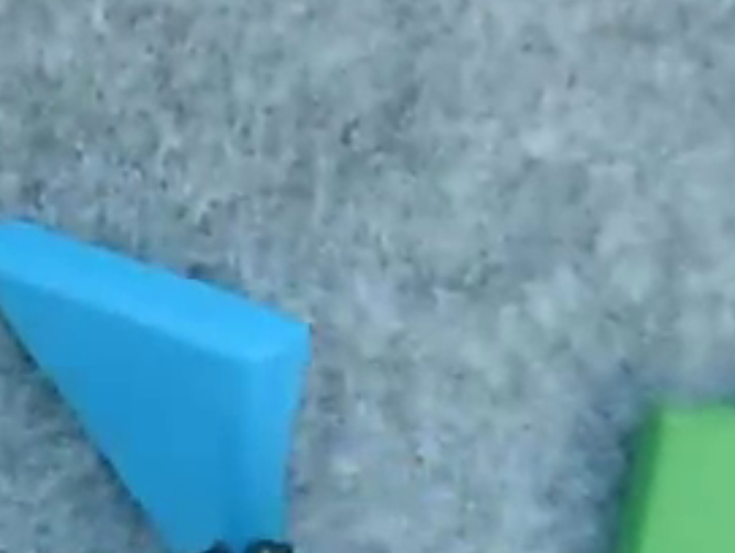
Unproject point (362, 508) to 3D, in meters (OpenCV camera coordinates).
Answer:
(0.000, 0.024, 0.123)

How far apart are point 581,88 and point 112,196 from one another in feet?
0.15

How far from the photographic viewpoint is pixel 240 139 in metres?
0.12

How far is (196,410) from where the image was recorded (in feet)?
0.38

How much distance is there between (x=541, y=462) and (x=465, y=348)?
1.4 cm

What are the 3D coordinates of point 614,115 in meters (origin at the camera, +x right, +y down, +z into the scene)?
(0.023, -0.015, 0.120)

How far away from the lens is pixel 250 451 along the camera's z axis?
4.57 inches

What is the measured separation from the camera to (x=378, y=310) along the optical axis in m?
0.12

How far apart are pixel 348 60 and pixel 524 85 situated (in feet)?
0.06

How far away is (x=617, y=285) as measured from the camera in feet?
0.40

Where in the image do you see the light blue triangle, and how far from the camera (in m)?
(161, 367), 0.116 m

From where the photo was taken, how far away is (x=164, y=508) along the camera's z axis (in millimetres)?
121

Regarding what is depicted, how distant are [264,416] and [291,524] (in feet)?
0.05

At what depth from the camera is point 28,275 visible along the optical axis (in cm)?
11.9

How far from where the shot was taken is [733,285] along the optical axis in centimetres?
12.0
